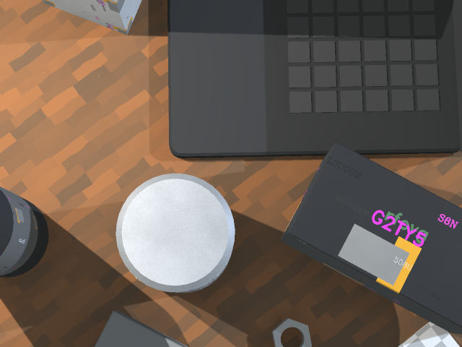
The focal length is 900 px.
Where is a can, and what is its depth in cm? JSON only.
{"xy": [175, 233], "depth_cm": 55.8}
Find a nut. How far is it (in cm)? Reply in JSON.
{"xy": [291, 324], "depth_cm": 64.6}
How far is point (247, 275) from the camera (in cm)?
66.4
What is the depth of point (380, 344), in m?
0.658
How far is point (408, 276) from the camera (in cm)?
58.8
